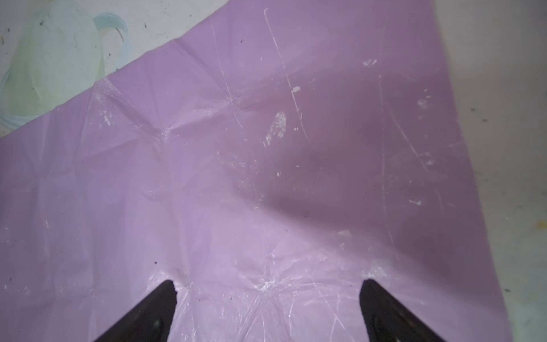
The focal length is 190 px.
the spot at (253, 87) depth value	6 inches
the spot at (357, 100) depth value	5 inches
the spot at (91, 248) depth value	8 inches
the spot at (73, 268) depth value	9 inches
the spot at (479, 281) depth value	4 inches
